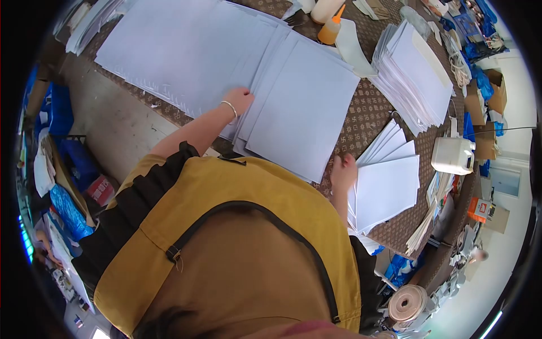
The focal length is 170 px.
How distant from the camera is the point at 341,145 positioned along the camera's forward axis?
1.898 ft

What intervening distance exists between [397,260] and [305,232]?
7.534ft

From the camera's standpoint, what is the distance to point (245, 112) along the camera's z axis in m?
0.449

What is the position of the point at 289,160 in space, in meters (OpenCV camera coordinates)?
(0.032, -0.016, 0.515)

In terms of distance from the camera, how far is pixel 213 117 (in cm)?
31.7

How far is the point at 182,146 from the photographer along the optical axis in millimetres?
214

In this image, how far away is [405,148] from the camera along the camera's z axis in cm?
62.5

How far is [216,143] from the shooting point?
502 millimetres

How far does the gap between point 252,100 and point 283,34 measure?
275mm

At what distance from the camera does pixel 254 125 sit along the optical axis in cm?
46.2

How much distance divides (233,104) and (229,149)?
0.160 m

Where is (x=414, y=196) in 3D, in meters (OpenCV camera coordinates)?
(0.689, 0.153, 0.676)

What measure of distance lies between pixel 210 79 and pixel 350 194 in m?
0.614

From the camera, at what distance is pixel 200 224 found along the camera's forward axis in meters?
0.155

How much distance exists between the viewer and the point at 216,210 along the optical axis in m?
0.169

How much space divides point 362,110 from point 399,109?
8.96 inches

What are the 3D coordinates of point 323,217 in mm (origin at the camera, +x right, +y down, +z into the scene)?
(64, 75, 240)

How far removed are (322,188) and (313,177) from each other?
0.071 m
